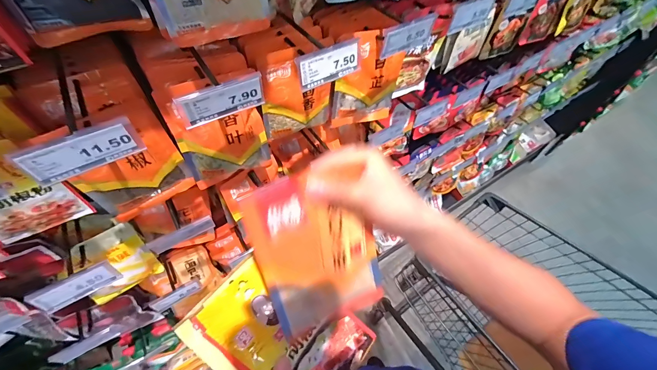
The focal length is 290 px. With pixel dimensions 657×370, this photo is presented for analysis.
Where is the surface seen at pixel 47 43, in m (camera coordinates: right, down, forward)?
(-0.336, -0.170, 0.352)

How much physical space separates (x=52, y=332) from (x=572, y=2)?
4.532 ft

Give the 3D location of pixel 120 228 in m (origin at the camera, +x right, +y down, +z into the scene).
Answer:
(-0.367, 0.077, 0.520)

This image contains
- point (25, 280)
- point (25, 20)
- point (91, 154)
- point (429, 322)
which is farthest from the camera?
point (429, 322)

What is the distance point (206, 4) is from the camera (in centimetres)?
34.3

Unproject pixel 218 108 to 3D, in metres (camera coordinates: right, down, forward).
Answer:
(-0.132, -0.092, 0.353)

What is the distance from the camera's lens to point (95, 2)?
1.123 feet

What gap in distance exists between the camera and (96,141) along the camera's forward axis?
29.9 centimetres

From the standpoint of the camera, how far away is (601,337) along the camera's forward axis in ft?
0.953

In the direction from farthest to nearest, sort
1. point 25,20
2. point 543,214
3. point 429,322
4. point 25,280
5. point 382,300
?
point 543,214 → point 382,300 → point 429,322 → point 25,280 → point 25,20

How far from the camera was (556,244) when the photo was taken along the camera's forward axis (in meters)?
0.844

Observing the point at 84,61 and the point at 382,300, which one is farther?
the point at 382,300

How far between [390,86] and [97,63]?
544 millimetres

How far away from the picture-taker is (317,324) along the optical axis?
1.155 feet

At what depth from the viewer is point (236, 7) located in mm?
360

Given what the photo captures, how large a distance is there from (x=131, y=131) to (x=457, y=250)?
0.371m

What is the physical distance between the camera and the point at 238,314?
0.331 meters

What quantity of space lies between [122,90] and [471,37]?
2.283 ft

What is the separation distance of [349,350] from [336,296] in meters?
0.080

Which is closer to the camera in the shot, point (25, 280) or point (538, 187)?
point (25, 280)

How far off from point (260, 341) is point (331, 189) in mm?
190

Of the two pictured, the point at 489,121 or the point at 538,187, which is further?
the point at 538,187

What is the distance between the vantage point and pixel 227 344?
1.029ft
